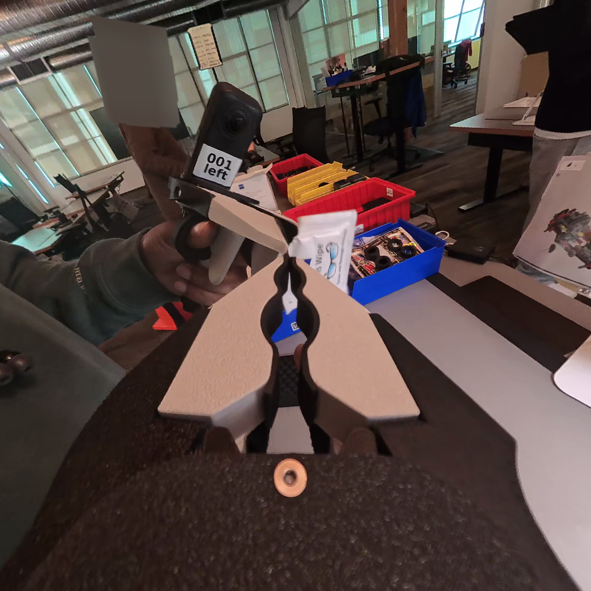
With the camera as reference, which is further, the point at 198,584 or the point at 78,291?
the point at 78,291

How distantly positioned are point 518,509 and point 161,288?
315mm

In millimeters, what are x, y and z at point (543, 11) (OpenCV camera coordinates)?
(1176, -1353, 1271)

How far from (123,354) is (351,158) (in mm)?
4209

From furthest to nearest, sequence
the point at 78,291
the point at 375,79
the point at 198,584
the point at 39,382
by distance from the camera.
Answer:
the point at 375,79
the point at 78,291
the point at 39,382
the point at 198,584

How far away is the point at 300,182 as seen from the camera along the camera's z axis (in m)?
1.389

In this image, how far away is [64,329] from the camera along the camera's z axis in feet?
1.025

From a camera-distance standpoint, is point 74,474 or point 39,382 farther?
point 39,382

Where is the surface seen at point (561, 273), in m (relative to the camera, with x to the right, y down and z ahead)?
(0.451, -0.039, 0.475)

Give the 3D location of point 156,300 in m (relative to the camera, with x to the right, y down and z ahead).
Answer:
(-0.161, 0.004, 0.318)

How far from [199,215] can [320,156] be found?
9.727 feet

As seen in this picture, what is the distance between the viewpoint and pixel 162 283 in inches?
11.48

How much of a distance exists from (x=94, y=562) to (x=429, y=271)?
0.861 meters

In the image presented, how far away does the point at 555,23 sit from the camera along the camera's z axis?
951 millimetres

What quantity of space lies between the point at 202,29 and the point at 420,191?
8.863 ft

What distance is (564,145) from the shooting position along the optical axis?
111.1 centimetres

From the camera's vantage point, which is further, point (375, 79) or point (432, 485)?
point (375, 79)

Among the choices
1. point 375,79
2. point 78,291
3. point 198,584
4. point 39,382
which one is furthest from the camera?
point 375,79

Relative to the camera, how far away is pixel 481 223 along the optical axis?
2205 mm

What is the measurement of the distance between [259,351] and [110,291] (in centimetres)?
30.4

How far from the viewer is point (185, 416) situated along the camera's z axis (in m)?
0.064

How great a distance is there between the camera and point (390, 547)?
0.044 m

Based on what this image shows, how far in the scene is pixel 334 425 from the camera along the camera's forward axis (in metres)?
0.073
